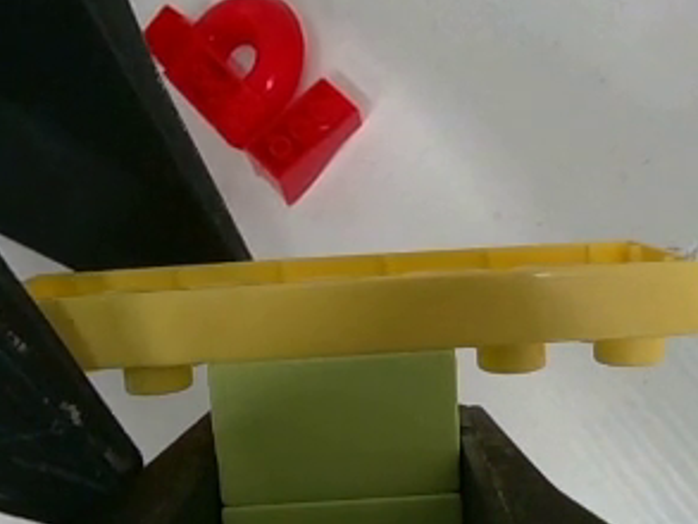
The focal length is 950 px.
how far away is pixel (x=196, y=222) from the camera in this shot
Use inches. 5.8 in.
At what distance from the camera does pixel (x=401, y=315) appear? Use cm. 11.7 cm.
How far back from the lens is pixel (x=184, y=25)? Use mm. 283 mm.
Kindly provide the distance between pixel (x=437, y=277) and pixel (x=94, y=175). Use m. 0.062 m.
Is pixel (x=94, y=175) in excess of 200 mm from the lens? No.
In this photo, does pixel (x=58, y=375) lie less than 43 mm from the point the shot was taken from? No.
